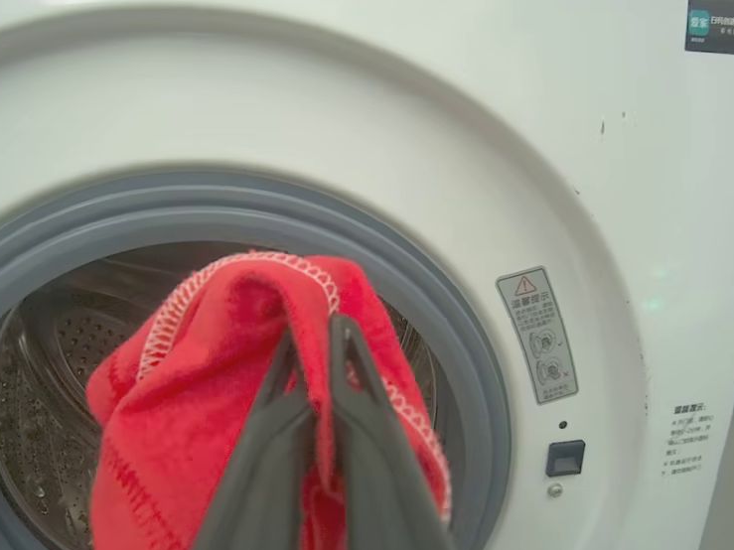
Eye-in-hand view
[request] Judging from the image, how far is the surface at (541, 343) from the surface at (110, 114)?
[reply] 24.5 cm.
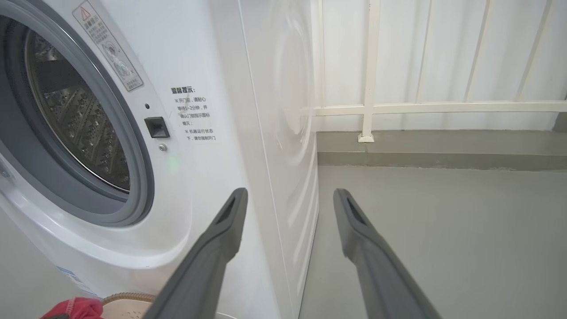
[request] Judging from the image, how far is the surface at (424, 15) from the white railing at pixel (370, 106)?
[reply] 43.3 cm.
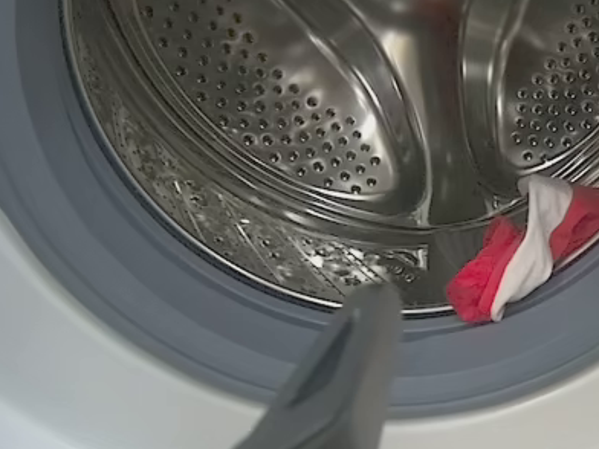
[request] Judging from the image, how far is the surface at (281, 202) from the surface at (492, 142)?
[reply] 20.9 cm.
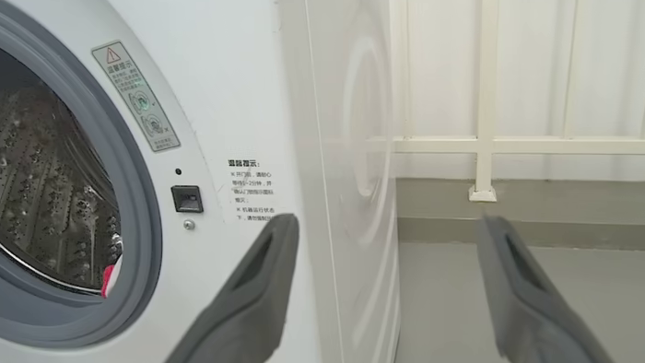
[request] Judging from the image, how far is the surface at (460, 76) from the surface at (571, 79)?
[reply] 30.6 cm.
